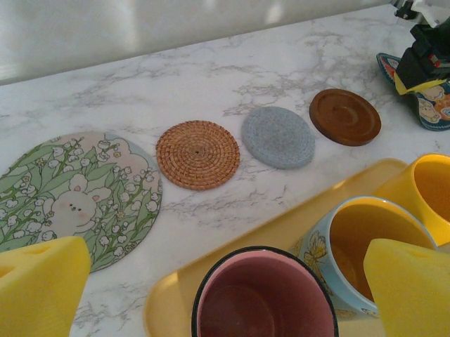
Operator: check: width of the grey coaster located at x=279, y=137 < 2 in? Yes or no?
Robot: No
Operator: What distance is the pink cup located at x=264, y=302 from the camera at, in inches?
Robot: 10.2 in
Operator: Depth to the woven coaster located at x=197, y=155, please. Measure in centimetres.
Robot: 35.4 cm
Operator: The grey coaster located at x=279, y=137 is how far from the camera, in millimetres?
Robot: 384 mm
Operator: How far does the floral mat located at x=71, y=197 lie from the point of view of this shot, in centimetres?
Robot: 30.6 cm
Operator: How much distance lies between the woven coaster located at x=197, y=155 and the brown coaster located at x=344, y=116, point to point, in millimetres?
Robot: 237 mm
